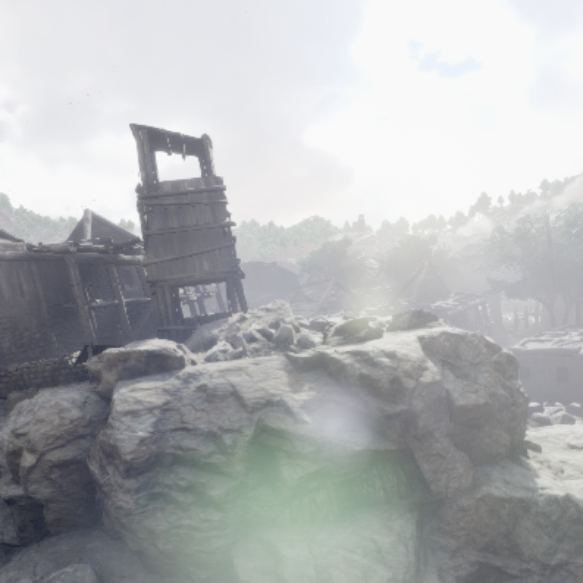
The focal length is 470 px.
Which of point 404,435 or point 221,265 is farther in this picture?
point 221,265

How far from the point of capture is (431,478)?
32.2ft

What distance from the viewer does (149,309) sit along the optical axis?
88.3 ft

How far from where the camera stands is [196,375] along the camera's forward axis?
38.9 ft

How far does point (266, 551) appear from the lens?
9.20m

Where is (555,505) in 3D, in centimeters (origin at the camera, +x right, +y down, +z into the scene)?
(583, 473, 917)

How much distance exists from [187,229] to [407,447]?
542 inches

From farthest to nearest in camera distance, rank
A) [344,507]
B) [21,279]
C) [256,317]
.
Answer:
[21,279]
[256,317]
[344,507]

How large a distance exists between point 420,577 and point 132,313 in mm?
21709

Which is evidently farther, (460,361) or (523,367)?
(523,367)

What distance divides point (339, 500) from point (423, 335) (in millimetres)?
4846

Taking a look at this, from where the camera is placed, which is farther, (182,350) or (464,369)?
(182,350)

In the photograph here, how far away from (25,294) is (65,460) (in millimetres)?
14066

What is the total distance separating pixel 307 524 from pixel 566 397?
71.5ft

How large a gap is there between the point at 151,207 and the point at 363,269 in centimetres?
5399

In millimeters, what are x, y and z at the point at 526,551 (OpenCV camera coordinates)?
(5029, 5578, 8861)

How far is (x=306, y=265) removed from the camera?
81.6 m

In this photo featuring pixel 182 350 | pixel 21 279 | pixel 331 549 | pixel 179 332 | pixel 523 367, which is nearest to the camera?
pixel 331 549

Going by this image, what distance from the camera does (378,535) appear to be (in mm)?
8894

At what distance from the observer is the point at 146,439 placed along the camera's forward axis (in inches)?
404

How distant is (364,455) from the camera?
9837 millimetres

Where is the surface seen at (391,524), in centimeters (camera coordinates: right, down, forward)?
(209, 492, 912)

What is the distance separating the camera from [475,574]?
866cm
